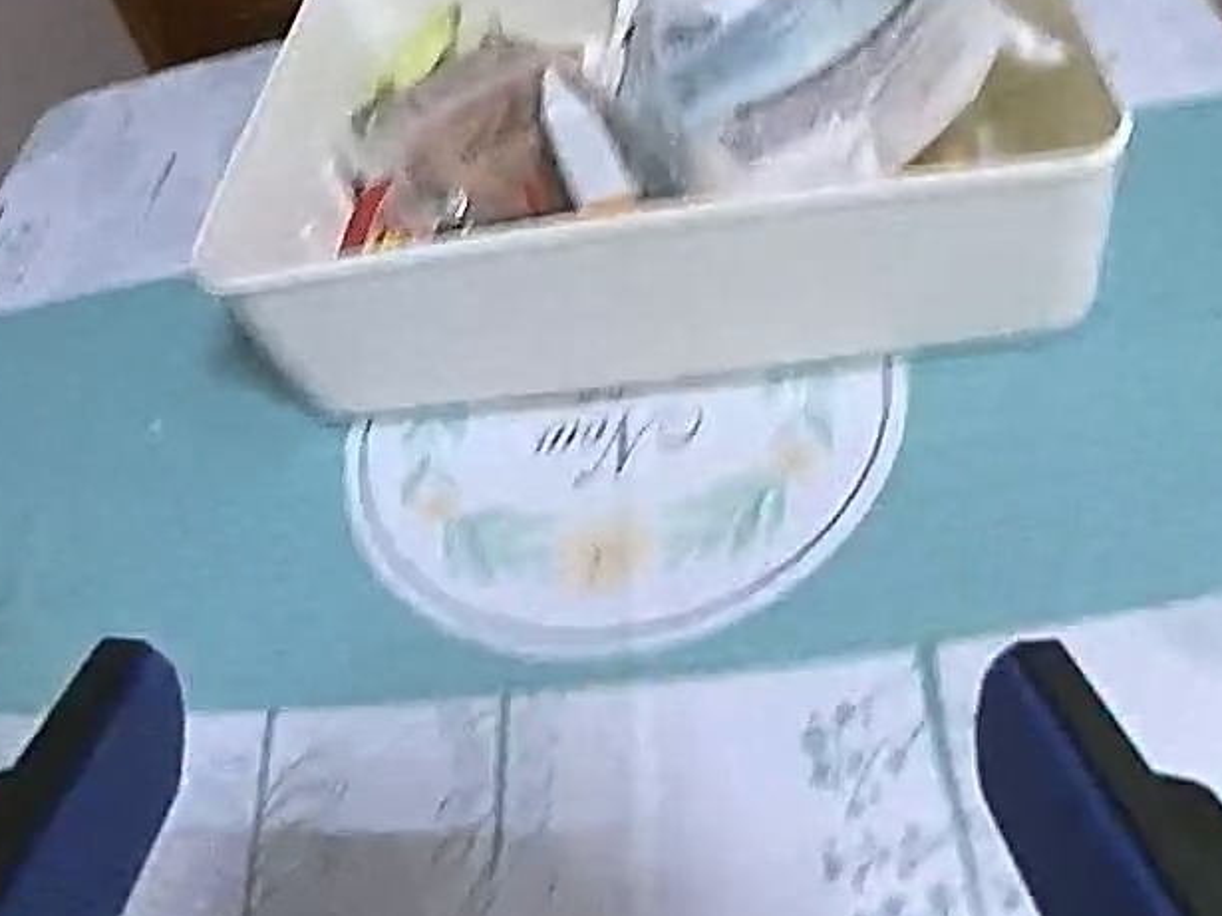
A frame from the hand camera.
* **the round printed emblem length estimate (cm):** 17.6
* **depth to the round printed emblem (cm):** 40.3
